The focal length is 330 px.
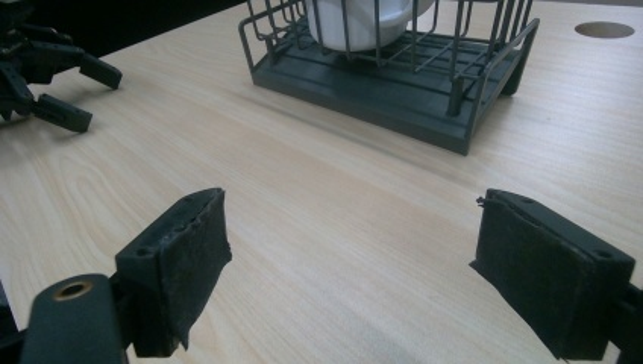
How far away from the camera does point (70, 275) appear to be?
191 mm

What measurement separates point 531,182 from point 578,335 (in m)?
0.16

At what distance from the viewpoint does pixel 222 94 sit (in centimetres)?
34.1

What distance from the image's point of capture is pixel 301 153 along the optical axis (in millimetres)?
250

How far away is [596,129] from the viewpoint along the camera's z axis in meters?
0.23

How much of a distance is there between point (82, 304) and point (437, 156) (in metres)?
0.21

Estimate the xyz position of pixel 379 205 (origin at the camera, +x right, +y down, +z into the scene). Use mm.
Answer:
(36, 14, 201)

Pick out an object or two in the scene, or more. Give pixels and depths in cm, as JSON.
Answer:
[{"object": "basket", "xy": [395, 91], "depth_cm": 25.9}]

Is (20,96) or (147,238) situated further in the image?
(20,96)

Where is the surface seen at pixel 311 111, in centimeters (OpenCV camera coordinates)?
(-0.8, -6.2, 29.2)

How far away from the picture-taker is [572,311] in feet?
0.21

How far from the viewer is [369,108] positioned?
0.26 meters

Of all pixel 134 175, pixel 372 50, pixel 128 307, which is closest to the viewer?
pixel 128 307

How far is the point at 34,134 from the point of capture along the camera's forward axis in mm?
328

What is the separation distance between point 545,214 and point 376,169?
5.97 inches

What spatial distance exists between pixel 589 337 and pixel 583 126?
8.86 inches

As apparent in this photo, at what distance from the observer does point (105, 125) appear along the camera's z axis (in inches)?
12.77

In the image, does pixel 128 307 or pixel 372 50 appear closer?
pixel 128 307
